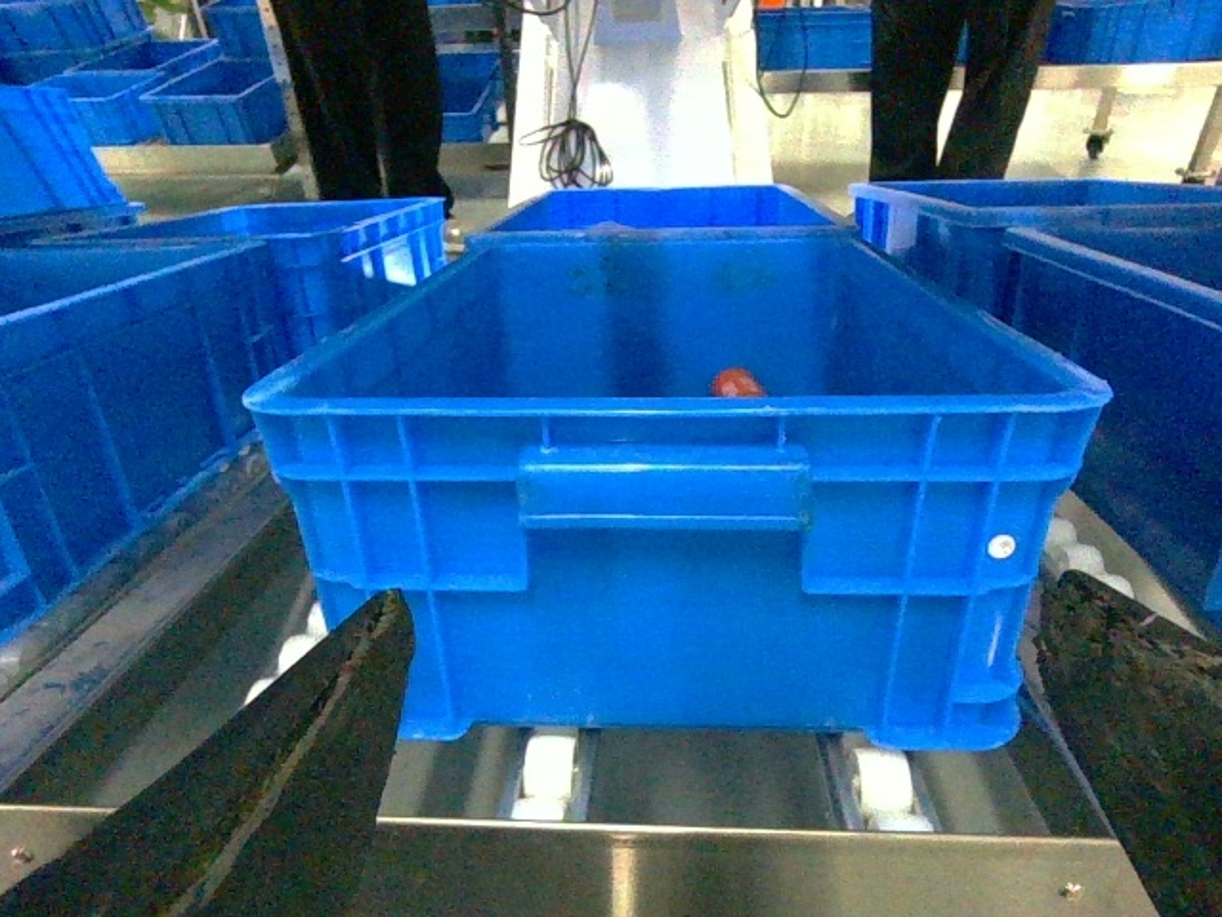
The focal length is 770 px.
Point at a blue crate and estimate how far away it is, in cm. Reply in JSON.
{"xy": [621, 549], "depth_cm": 28.8}
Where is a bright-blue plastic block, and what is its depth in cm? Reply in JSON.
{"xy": [1127, 300], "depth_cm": 47.5}
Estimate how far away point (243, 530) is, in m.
0.513
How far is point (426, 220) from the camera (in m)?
1.022
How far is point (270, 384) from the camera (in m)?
0.306
